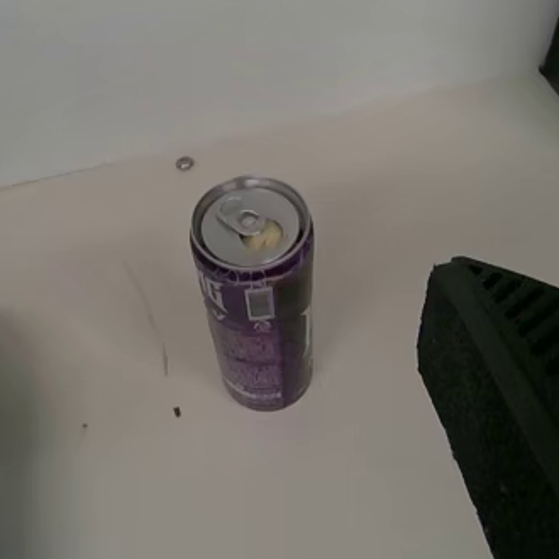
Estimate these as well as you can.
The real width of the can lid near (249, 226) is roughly 45mm.
